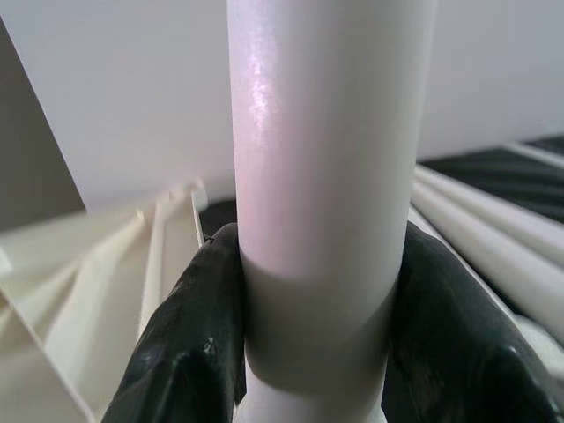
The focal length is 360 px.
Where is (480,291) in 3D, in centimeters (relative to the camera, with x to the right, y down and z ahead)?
(3.4, 1.5, 6.1)

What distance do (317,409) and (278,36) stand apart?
72 mm

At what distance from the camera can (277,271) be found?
0.066 m

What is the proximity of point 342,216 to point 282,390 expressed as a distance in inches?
1.62

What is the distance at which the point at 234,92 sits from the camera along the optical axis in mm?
66

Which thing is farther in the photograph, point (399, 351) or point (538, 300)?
point (538, 300)

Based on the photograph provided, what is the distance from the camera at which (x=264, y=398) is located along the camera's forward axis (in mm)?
79

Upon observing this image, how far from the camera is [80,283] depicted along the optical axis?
462 mm

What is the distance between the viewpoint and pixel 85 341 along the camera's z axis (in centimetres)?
32.5

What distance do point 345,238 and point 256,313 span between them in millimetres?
25

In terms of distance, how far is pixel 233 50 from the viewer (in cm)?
6.5

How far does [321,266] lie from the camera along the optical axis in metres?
0.063

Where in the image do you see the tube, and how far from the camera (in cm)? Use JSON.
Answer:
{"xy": [326, 176], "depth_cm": 6.0}

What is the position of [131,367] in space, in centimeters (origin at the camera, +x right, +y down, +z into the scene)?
(-2.5, 2.7, 5.9)

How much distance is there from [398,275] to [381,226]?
0.047 ft

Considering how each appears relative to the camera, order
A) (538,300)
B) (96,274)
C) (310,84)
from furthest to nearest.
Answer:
(96,274)
(538,300)
(310,84)

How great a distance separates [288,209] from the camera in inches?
2.45

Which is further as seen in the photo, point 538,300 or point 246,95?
point 538,300
